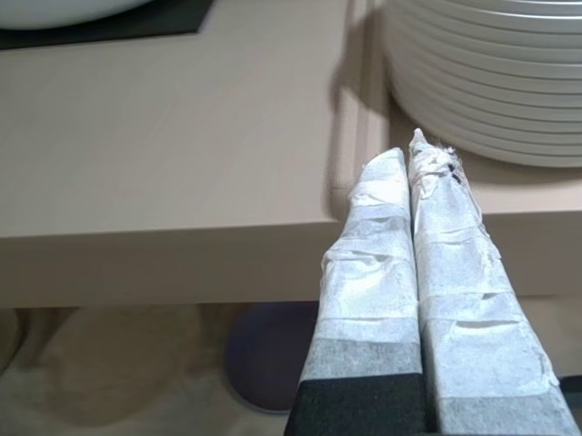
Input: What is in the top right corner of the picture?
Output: It is a stack of white plates.
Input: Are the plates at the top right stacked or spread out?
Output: The plates are stacked on top of each other.
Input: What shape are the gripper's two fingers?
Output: Long and tapered, narrowing toward the tips
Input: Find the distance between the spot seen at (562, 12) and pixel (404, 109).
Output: About 14.0 centimetres.
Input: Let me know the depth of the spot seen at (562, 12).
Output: About 25.2 centimetres.
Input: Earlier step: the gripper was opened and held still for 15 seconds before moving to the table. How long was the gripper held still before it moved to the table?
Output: It was held still for 15 seconds.
